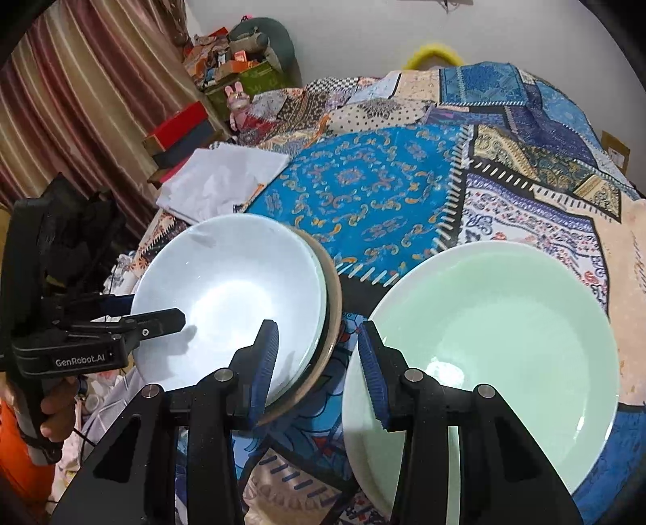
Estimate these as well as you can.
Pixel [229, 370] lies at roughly 0.076 metres from the camera.
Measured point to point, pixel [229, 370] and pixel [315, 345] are 0.056 metres apart.
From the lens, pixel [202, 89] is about 1.210 metres away.
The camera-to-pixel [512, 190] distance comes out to 0.190 metres.
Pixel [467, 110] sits 0.438 metres from the camera.
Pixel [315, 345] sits 0.123 metres from the camera.
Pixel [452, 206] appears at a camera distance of 0.198 metres.
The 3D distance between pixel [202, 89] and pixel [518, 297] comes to 1.845 metres.
